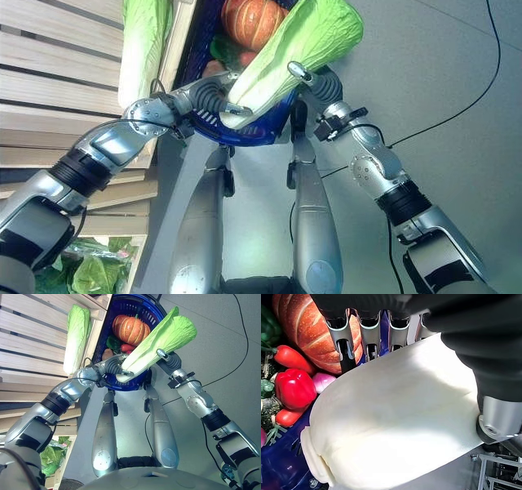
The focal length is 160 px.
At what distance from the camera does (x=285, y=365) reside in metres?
0.33

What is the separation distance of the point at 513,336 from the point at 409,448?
0.07 metres

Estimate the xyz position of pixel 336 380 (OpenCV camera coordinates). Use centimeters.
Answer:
(-4.1, -0.8, 11.5)

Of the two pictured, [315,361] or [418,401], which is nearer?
[418,401]

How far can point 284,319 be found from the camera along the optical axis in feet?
0.99

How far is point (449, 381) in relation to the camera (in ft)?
0.33

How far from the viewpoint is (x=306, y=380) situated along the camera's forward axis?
347 mm

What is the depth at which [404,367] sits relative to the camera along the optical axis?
0.11m

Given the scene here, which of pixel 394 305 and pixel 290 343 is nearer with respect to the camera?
pixel 394 305

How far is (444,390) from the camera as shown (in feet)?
0.33

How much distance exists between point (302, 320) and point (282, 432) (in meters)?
0.24

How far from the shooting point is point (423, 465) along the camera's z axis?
0.315ft

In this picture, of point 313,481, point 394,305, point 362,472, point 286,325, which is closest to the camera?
point 394,305

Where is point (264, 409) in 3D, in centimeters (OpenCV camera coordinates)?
(-28.1, 3.9, 33.3)

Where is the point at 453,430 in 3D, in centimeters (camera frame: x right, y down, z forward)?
(3.8, 2.4, 9.9)

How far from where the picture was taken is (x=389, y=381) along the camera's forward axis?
0.335 feet

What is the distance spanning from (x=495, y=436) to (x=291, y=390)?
1.193ft

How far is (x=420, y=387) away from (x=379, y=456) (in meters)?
0.05

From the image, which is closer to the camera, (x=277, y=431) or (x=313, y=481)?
(x=313, y=481)

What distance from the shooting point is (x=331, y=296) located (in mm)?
68

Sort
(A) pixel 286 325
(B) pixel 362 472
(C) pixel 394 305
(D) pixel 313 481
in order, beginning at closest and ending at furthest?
(C) pixel 394 305, (B) pixel 362 472, (D) pixel 313 481, (A) pixel 286 325

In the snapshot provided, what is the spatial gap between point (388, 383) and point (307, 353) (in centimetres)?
31.4
